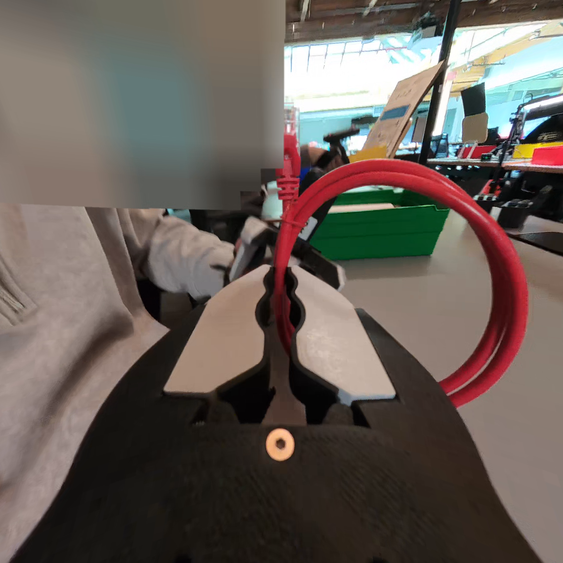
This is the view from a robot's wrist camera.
[request] how far away is the bin at (x=381, y=231) from the camera in this shot
[reply] 0.450 m.
[request] which is deeper the table at (x=411, y=304) or point (x=283, y=466)
[reply] The table at (x=411, y=304).
[request] Could you work out the distance between the table at (x=411, y=304) and point (x=81, y=336)?
[reply] 0.385 m.
[request] Point (x=519, y=142) vs point (x=474, y=66), which is nearer the lens?
[reply] Point (x=519, y=142).
[request] need distance the bin at (x=381, y=231) to point (x=552, y=452)
[reply] 0.354 m.
